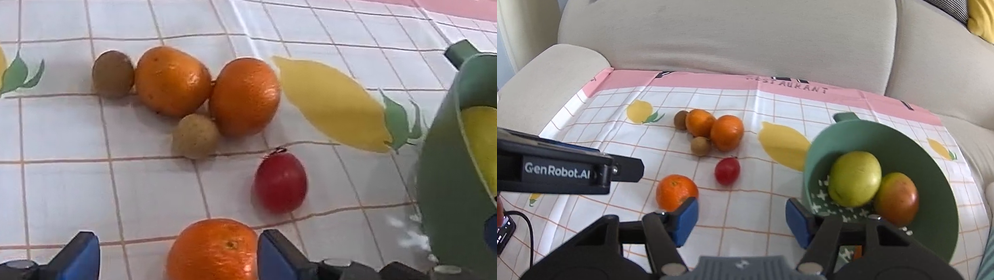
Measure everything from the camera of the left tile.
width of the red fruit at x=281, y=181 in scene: 3.2 centimetres
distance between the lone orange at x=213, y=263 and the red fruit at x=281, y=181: 7.4 centimetres
